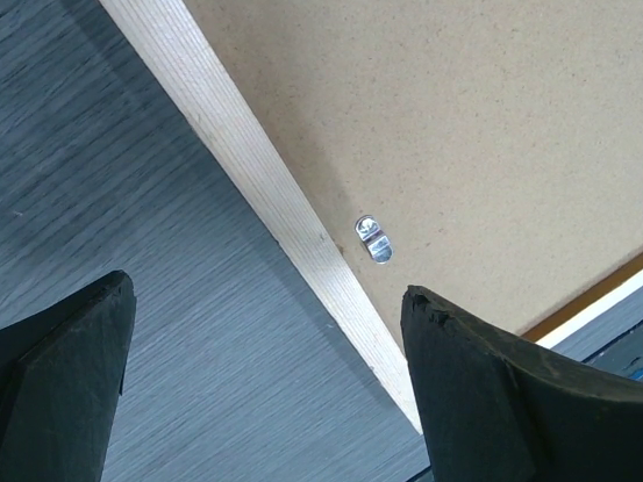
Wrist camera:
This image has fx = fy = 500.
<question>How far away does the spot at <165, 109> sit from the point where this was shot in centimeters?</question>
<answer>13.6 cm</answer>
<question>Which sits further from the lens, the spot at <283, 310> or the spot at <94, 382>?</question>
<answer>the spot at <283, 310></answer>
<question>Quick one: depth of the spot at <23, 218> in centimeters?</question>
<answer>13.5 cm</answer>
